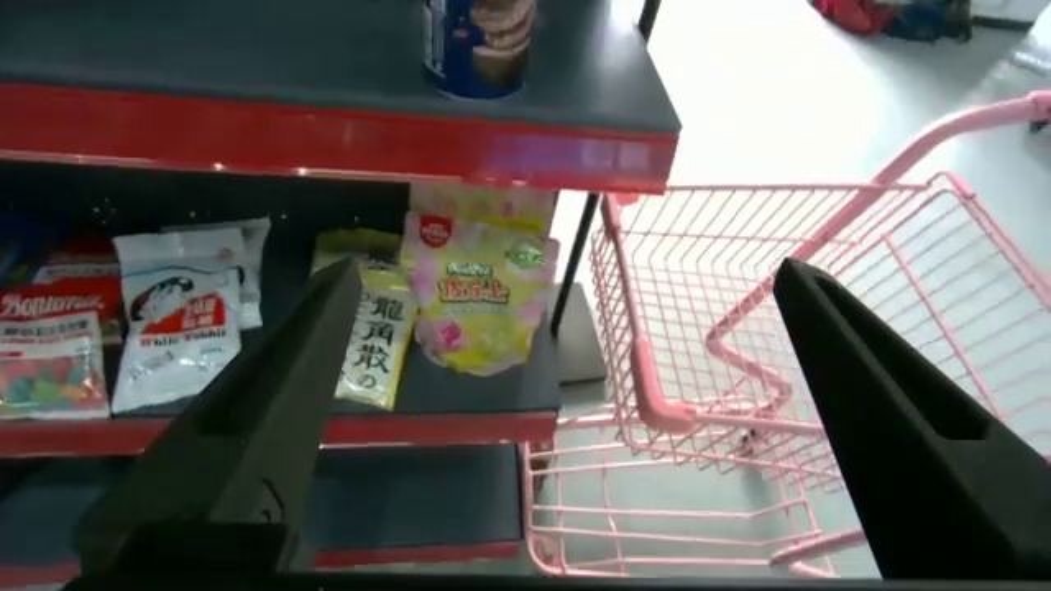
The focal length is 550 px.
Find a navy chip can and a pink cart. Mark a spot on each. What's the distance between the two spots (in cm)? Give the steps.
Navy chip can: at (477, 30), depth ≈ 29.3 cm
Pink cart: at (683, 483), depth ≈ 114.8 cm
Difference across the image ≈ 65.5 cm
Depth difference = 114.8 - 29.3 = 85.5 cm
Total distance = sqrt(difference across the image^2 + depth difference^2) = sqrt(65.5^2 + 85.5^2) = 107.7 cm
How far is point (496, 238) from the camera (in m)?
0.590
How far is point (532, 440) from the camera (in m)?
0.697
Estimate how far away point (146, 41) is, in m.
0.332
